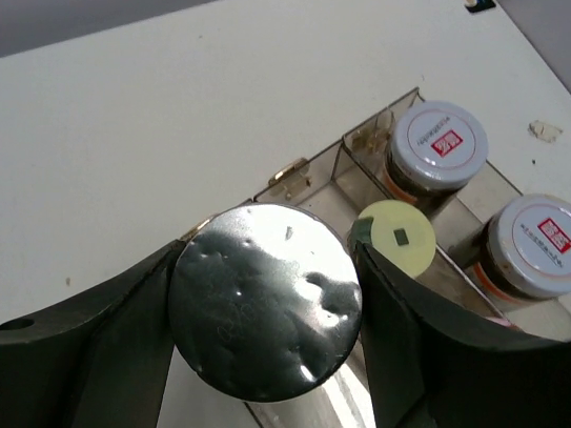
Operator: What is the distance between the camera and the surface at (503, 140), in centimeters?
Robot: It's 37.8 cm away.
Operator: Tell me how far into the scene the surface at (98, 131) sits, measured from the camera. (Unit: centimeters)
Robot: That's 37.7 cm.
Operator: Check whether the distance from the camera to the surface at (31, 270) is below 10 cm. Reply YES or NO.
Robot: NO.
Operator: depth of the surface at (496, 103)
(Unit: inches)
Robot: Roughly 15.5 in from the viewpoint.
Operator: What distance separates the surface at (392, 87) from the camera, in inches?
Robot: Depth: 15.7 in.
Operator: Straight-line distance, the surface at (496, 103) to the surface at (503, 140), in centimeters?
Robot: Looks like 4.2 cm.
